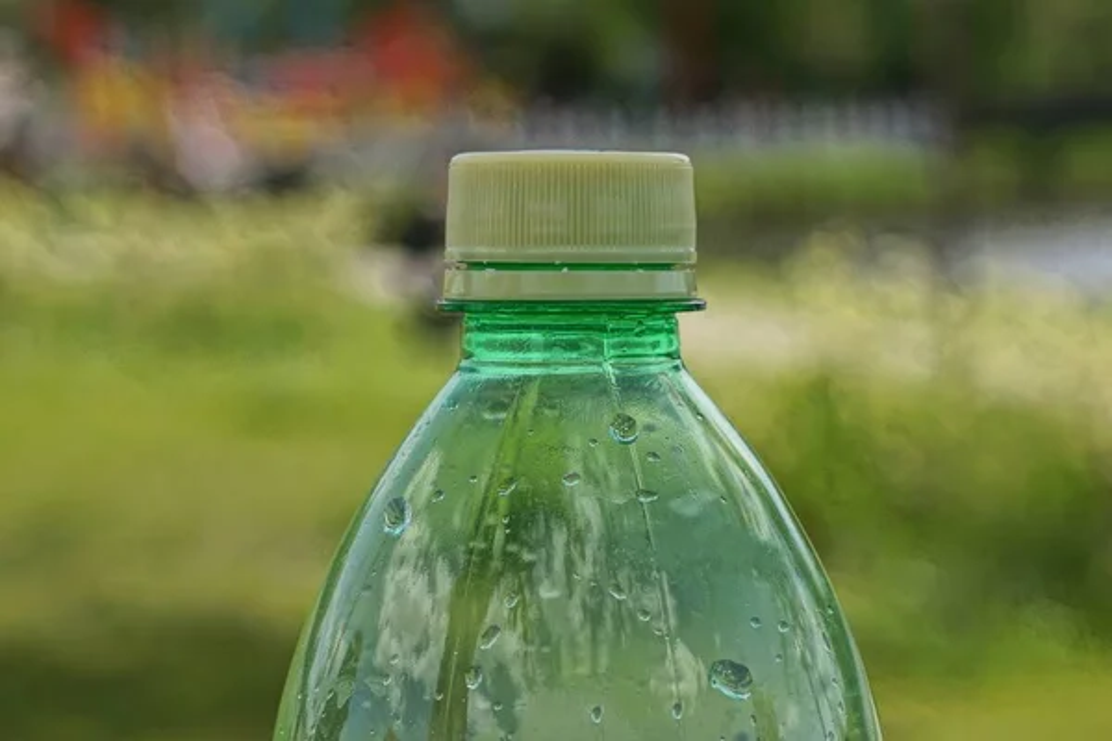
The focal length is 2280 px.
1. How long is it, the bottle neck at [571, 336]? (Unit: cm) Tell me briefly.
Somewhere around 3 cm.
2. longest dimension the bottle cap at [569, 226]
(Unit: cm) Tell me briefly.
close to 3 cm
